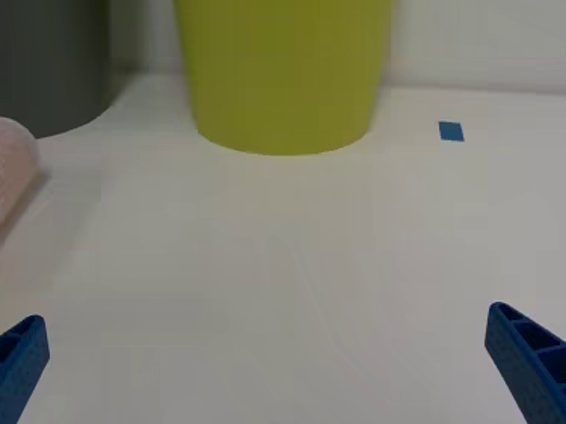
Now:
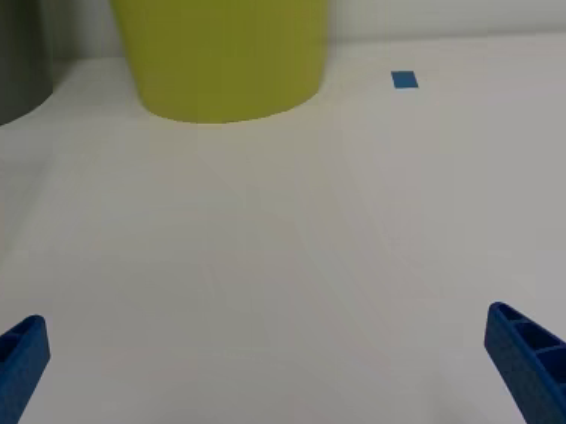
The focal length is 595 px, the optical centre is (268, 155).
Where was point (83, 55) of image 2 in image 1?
[147, 69]
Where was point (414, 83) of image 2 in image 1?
[460, 136]
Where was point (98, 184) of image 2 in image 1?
[149, 204]
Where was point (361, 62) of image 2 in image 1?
[411, 107]
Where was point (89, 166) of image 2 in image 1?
[142, 184]
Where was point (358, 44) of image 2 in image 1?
[410, 87]
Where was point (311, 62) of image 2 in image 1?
[362, 106]
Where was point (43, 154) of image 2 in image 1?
[99, 167]
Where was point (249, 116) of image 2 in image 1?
[297, 152]
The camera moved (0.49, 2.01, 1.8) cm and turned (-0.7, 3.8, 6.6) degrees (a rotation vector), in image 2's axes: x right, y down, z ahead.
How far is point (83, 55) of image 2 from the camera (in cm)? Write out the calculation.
Match in image 1: (147, 69)
Lens distortion: small
Without the rotation = (147, 69) rotated by (0.7, -3.8, -6.6) degrees = (95, 77)
Shift in y = 77 − 55 = 22 px
Pixels from centre = 77 − 155 = -78 px
Depth = (focal length × move down − pixels from centre × move ahead) / shift = (595 × 2.01 − (-78) × 1.8) / 22 = (1195.95 − (-140.4)) / 22 = 1336.35 / 22 = 60.7 cm
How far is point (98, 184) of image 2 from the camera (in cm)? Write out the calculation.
Match in image 1: (149, 204)
Lens distortion: small
Without the rotation = (149, 204) rotated by (0.7, -3.8, -6.6) degrees = (114, 213)
Shift in y = 213 − 184 = 29 px
Pixels from centre = 213 − 155 = 58 px
Depth = (focal length × move down − pixels from centre × move ahead) / shift = (595 × 2.01 − 58 × 1.8) / 29 = (1195.95 − 104.4) / 29 = 1091.55 / 29 = 37.6 cm
